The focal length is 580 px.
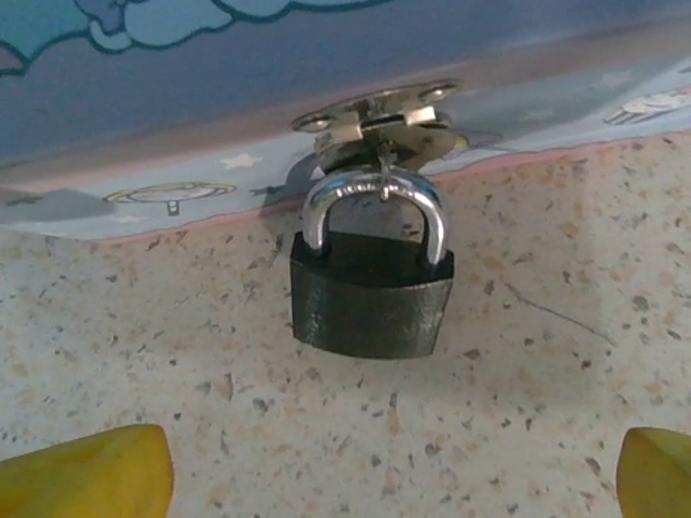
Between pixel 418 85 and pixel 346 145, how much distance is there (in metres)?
0.023

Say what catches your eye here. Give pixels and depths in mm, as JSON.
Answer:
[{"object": "little metal hasp", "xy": [376, 118], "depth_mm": 79}, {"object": "padlock", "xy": [370, 291], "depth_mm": 110}, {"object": "pastel bunny-print tin", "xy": [354, 9], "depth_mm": 66}]

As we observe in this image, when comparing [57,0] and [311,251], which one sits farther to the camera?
[311,251]

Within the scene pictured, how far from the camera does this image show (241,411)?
142 millimetres

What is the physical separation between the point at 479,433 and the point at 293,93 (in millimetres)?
95

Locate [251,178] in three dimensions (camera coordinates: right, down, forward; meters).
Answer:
(-0.017, -0.015, 0.107)

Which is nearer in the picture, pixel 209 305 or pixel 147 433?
pixel 147 433

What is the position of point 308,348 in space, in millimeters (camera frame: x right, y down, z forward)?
(-9, 21, 140)

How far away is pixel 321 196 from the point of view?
100 millimetres

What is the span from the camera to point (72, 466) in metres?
0.078

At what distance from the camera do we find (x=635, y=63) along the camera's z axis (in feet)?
0.251

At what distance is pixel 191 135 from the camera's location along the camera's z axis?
7.5cm

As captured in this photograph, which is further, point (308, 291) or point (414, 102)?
point (308, 291)

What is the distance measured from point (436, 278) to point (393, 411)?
0.041 m

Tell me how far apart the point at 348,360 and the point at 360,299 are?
31mm

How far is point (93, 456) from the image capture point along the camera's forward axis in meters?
0.081

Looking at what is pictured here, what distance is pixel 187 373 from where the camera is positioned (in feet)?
0.476

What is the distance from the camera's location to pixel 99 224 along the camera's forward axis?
124 mm
